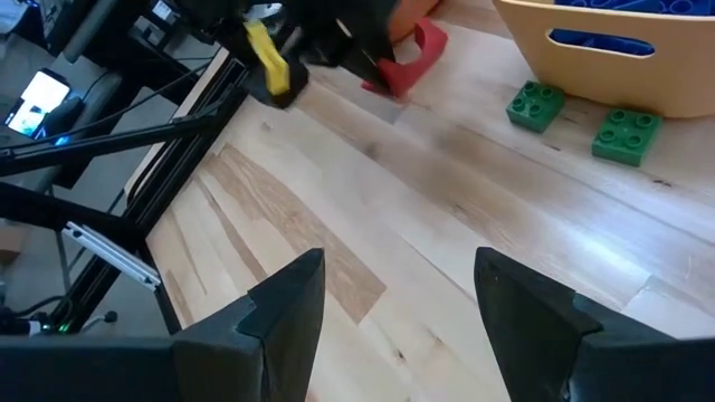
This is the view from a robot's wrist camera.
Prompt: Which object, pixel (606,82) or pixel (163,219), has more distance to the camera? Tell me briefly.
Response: Pixel (163,219) is further.

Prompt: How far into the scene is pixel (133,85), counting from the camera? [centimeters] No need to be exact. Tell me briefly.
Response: Close to 82 cm.

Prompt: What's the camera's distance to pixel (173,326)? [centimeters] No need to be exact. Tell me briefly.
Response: Pixel (173,326) sits about 49 cm away.

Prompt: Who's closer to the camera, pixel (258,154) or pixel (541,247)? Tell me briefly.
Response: Pretty sure it's pixel (541,247).

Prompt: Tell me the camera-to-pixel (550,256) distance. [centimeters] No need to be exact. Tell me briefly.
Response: It's about 27 cm away.

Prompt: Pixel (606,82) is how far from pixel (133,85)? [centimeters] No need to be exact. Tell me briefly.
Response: I'd say 91 cm.

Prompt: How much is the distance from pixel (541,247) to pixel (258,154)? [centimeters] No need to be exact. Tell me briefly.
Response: ~39 cm

